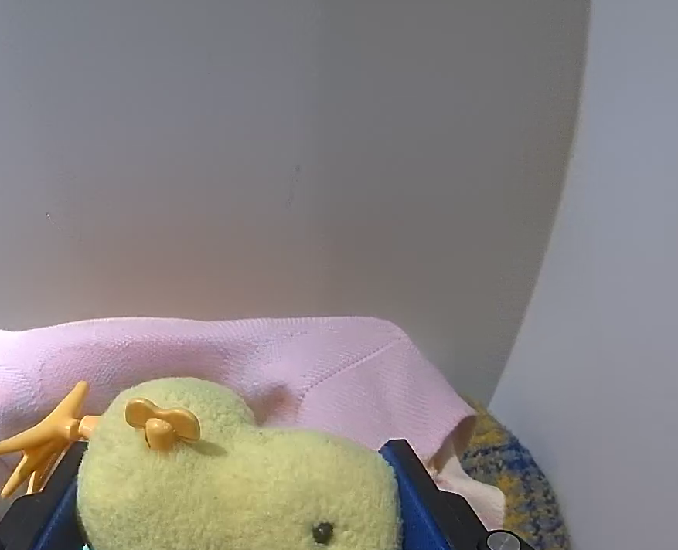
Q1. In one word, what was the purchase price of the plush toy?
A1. Unknown

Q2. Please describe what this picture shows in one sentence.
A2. A yellow plush toy with an orange wind-up key and an orange foot lies between the jaws of a gripper, in front of a pink cloth and a plain grey surface.

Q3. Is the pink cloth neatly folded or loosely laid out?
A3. The pink cloth is loosely laid out and rumpled.

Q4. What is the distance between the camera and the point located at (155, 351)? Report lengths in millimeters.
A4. approx. 249 mm

